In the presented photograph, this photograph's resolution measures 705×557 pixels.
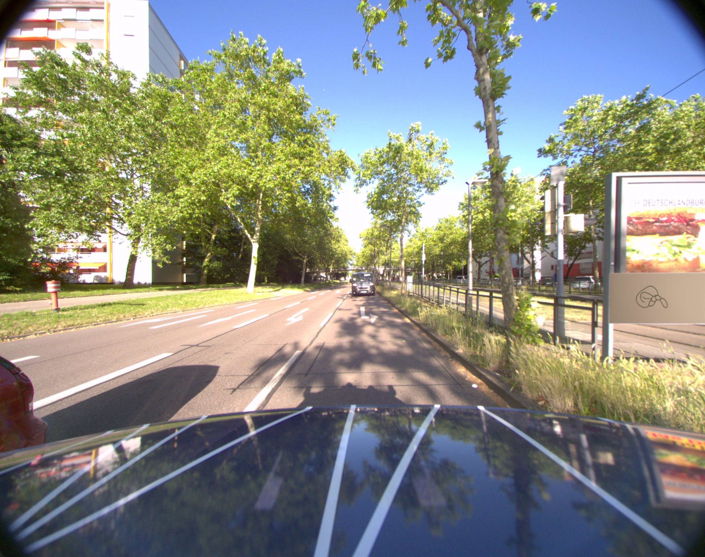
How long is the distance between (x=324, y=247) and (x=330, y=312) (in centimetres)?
3361

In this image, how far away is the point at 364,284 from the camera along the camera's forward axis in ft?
71.5

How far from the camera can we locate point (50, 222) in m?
13.0

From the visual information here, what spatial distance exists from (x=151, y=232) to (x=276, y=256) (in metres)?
29.6

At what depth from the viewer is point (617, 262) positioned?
3.22m

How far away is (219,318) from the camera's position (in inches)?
456

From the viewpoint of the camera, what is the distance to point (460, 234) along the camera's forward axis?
3928cm

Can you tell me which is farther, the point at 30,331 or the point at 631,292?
the point at 30,331

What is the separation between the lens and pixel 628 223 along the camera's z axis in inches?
123

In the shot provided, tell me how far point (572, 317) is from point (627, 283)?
0.89 meters

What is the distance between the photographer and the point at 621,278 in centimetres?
318

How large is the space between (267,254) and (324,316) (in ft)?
124

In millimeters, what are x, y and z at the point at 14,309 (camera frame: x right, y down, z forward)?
(-15148, 1242, 11055)

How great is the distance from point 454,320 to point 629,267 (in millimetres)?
4396

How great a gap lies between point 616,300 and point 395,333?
16.2 ft

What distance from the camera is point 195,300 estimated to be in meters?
16.2

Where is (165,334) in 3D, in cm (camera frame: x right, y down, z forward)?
(-624, 178, 821)

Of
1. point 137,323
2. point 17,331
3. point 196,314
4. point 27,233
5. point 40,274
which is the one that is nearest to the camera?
point 17,331

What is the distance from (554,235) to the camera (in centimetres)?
563

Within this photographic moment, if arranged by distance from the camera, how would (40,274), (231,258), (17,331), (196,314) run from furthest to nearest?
(231,258)
(40,274)
(196,314)
(17,331)

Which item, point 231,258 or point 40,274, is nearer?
point 40,274

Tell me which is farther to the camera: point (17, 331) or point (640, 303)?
point (17, 331)

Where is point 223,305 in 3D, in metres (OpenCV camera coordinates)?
(-8.46, 1.59, 16.12)
